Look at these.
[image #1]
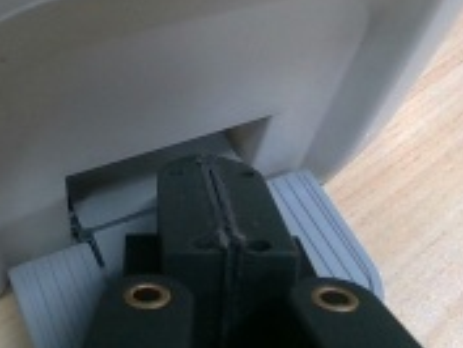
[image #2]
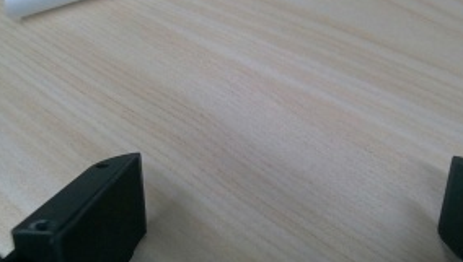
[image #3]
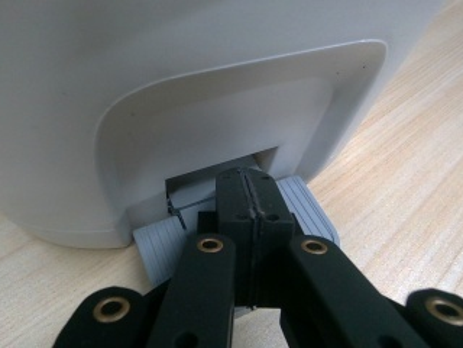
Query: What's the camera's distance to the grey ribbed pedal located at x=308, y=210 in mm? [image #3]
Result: Estimated at 98mm.
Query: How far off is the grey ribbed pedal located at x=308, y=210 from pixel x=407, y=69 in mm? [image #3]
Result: They're about 163mm apart.
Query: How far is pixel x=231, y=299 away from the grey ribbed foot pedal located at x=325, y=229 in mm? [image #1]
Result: ~28mm
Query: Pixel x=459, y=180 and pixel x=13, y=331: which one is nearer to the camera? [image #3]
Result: Pixel x=13, y=331, by the look of it.
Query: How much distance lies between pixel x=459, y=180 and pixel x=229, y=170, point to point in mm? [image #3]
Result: Straight line: 122mm.
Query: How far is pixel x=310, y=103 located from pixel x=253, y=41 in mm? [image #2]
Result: approx 35mm
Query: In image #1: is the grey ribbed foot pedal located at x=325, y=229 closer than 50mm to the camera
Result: No
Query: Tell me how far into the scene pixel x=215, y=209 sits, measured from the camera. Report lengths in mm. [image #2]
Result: It's 104mm away.
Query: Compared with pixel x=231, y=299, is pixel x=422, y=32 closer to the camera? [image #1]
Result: No
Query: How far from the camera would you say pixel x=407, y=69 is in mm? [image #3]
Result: Approximately 208mm.
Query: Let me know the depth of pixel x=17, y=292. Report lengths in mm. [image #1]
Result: The depth is 85mm.
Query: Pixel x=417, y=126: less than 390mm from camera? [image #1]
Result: Yes
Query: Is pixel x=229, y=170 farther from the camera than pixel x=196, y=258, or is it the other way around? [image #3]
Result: I think pixel x=229, y=170.
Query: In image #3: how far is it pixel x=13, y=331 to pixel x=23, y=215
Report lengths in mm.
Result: They're about 40mm apart.
